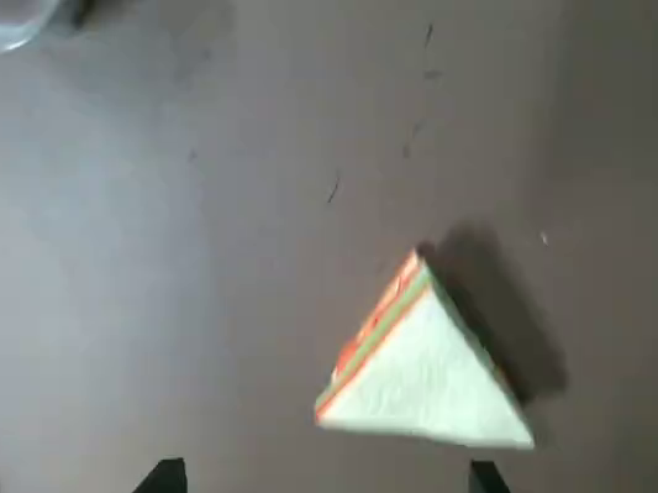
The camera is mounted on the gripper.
So is the sandwich near 424,363 left of the fingers, or right of them?
right

In gripper-forward terms, how far away is the sandwich near 424,363 from the tips (centimeters)? Round it.
About 13 cm.

